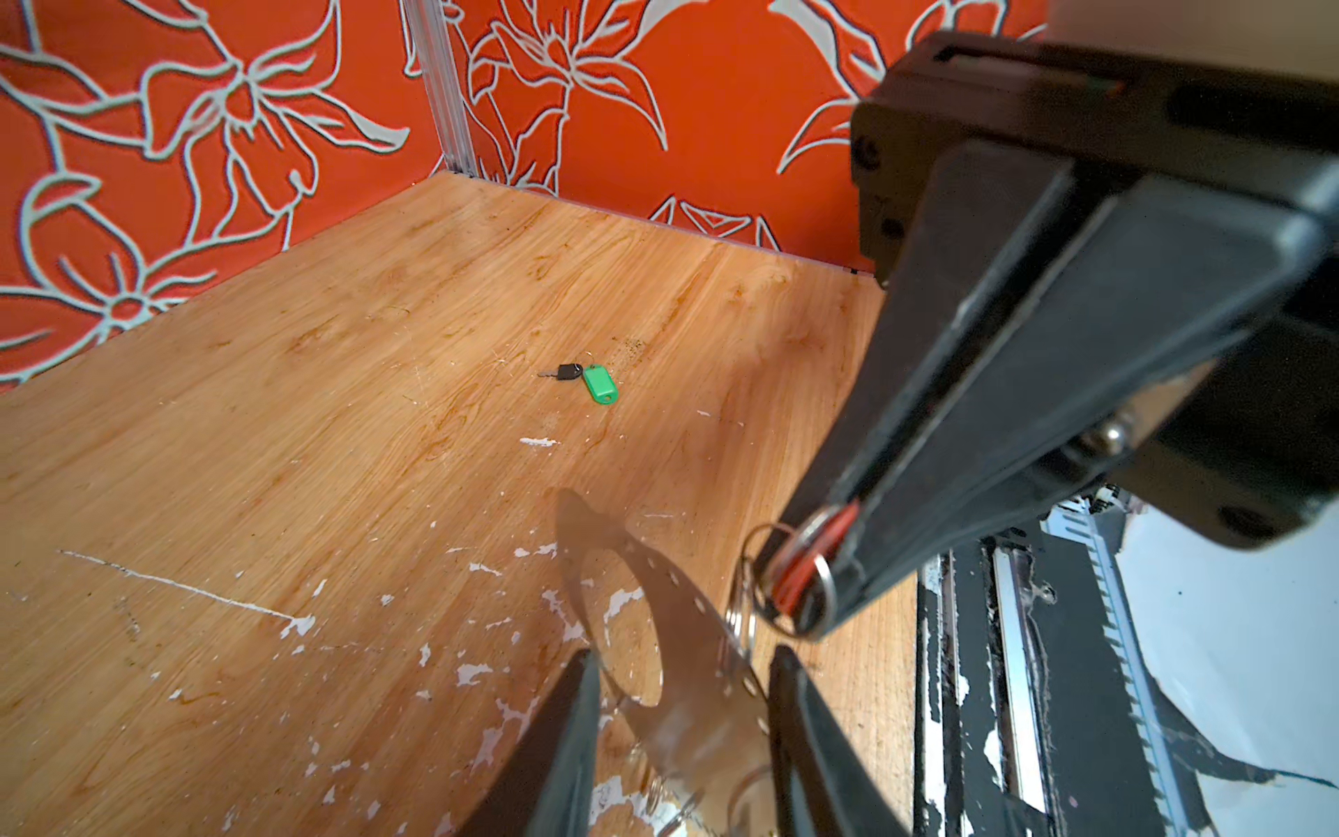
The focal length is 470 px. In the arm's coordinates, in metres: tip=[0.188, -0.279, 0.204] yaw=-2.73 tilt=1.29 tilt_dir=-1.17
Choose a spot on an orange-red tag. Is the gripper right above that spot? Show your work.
Orange-red tag: at (796, 573)
Spot straight below the gripper: (661, 827)
Error right in the image ≈ 0.017 m
Error up in the image ≈ 0.001 m
Image right, in the arm's axes = (cos(yaw), sin(yaw)) = (cos(-2.73), sin(-2.73)) = (-0.916, -0.400)
Image up, in the arm's axes = (-sin(yaw), cos(yaw)) = (0.400, -0.916)
Move = error right × image right + error up × image up = 0.017 × (-0.916, -0.400) + 0.001 × (0.400, -0.916) = (-0.015, -0.008) m
Target = tip + move = (0.188, -0.279) + (-0.015, -0.008) = (0.173, -0.287) m
Distance to move = √((-0.015)² + (-0.008)²) = 0.017 m
Lined up (within 0.02 m)? 0.017 < 0.02, so yes
